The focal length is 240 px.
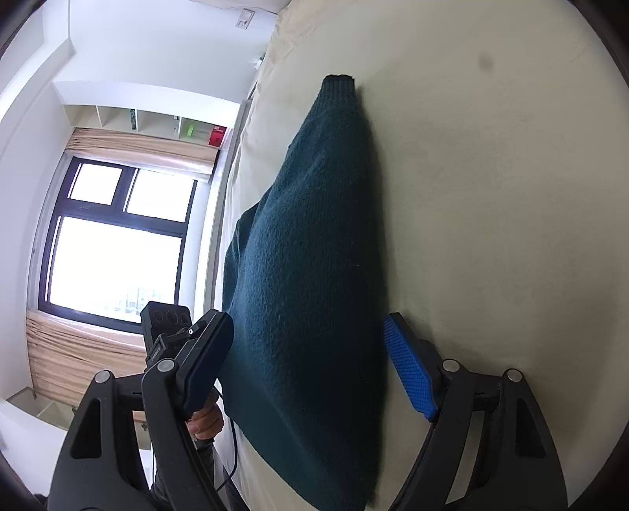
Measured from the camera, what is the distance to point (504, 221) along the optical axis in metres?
0.060

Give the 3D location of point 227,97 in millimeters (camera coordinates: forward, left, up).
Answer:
(1521, 619, 1209)

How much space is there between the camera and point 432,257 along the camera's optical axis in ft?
0.283

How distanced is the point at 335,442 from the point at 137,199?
8.647 feet

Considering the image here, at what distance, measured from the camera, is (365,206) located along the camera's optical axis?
0.117 meters

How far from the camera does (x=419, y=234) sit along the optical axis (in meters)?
0.093

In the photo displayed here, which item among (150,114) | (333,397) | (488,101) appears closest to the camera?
(488,101)

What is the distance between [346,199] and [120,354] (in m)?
1.784

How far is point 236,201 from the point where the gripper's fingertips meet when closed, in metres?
0.373

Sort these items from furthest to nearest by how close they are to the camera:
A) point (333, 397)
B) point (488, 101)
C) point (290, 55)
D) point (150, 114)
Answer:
point (150, 114)
point (290, 55)
point (333, 397)
point (488, 101)

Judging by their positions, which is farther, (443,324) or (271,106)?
(271,106)

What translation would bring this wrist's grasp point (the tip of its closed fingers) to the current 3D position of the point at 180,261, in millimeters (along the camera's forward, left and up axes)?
(2010, 1232, -31)

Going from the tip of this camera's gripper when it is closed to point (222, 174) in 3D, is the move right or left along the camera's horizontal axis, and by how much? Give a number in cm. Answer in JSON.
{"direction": "left", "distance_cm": 55.7}

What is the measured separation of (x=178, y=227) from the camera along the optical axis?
2165 mm

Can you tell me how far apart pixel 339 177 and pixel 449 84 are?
0.252 ft

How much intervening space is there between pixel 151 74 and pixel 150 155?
0.839m

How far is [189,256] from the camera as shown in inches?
85.33

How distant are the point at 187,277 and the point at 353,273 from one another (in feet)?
7.756

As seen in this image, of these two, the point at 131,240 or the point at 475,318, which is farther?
the point at 131,240

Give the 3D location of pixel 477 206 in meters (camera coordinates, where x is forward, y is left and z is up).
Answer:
(0.070, -0.060, 0.017)

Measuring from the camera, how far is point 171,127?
6.228 feet

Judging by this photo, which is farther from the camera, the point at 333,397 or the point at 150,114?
the point at 150,114

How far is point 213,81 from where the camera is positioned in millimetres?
1436

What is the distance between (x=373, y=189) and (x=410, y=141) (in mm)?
33

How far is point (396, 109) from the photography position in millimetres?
110

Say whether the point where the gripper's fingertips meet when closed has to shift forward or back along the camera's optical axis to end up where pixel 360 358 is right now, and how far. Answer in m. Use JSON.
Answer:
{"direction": "back", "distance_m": 0.028}

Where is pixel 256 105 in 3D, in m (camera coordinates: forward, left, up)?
(0.512, 0.127, 0.366)
